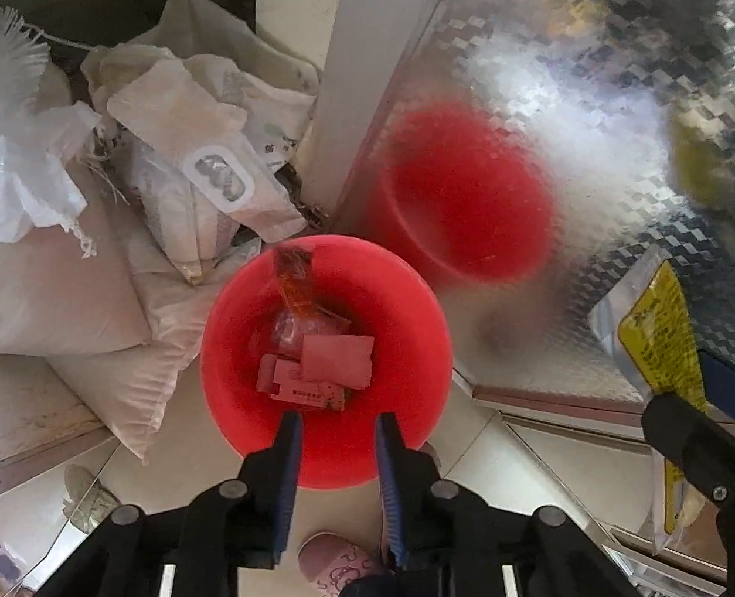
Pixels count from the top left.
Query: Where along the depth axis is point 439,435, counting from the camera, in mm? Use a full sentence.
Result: The distance from the camera to point 439,435 is 546mm.
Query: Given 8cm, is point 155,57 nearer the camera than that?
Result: No
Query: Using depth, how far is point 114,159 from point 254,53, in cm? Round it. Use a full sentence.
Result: distance from point 114,159 to point 254,53 is roughly 16cm
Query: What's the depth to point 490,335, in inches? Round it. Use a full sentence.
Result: Point 490,335 sits 13in from the camera.
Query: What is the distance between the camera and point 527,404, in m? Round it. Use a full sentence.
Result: In camera coordinates, point 527,404 has a depth of 0.38m.
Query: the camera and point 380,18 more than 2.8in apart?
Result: Yes
